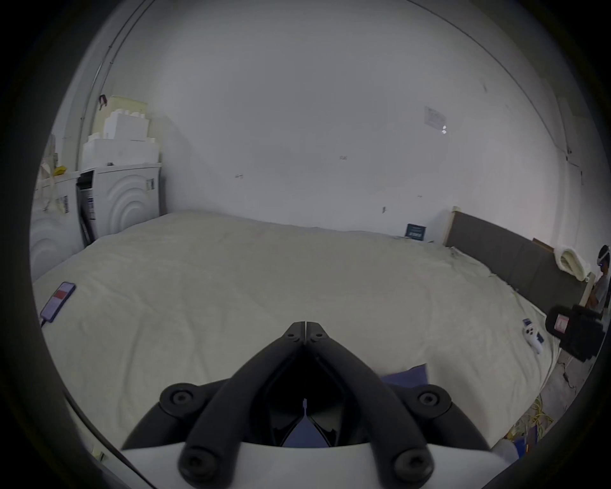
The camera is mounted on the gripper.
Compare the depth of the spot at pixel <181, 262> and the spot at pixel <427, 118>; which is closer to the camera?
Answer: The closer one is the spot at pixel <181, 262>.
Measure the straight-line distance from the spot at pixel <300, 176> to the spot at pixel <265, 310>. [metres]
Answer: Around 0.905m.
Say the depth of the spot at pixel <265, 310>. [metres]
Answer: I'd say 0.370m.
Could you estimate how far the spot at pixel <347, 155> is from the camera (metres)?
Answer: Roughly 1.025m from the viewpoint.
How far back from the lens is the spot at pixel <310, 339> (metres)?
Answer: 0.087m or so.
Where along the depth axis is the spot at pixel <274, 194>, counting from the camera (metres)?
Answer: It's 1.106m away.
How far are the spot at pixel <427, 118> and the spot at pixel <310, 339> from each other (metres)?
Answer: I get 1.541m.
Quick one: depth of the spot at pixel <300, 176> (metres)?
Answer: I'd say 1.070m.
